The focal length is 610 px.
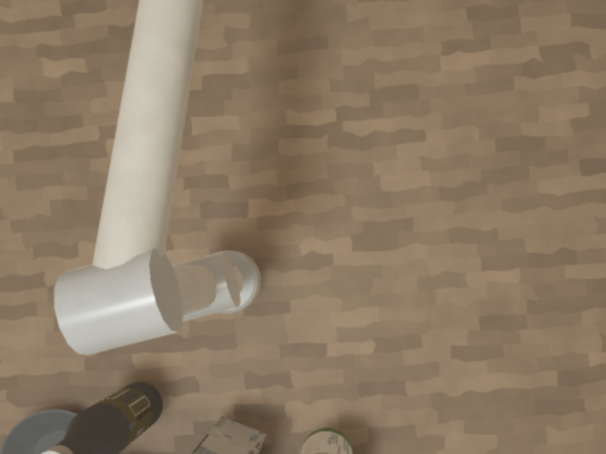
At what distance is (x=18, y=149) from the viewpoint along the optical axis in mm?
818

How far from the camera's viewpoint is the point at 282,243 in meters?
0.783

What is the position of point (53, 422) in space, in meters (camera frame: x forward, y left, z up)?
(0.785, 0.317, -0.249)

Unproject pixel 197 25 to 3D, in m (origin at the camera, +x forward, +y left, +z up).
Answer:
(0.465, 0.079, 0.150)

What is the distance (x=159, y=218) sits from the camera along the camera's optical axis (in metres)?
0.422

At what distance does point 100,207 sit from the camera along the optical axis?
0.805m

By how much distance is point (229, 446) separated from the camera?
0.688 meters

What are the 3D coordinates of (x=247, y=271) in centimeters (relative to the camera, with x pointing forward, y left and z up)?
(74.9, 6.7, -5.4)

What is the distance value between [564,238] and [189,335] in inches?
19.36

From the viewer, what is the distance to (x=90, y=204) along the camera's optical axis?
0.806 metres

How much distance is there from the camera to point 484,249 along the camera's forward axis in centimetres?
76.1

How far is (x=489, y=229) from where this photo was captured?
29.97 inches

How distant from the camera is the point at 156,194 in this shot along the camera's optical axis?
422mm
